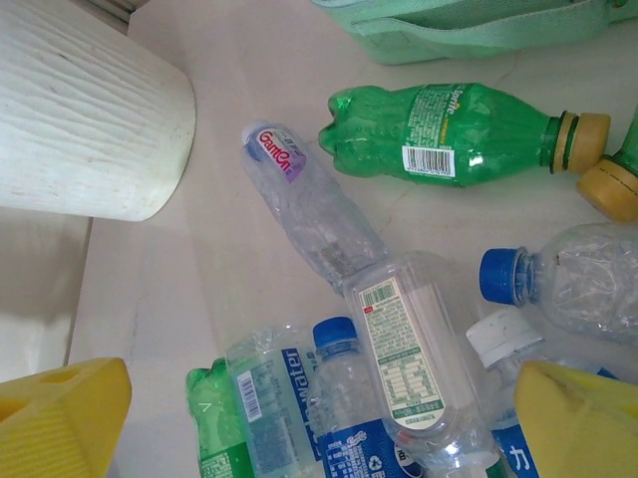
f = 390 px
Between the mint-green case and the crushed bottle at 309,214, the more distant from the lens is the crushed bottle.
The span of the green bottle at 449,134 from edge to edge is 6 centimetres.
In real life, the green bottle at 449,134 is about 16 centimetres long.
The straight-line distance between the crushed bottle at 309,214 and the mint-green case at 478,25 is 15 centimetres.
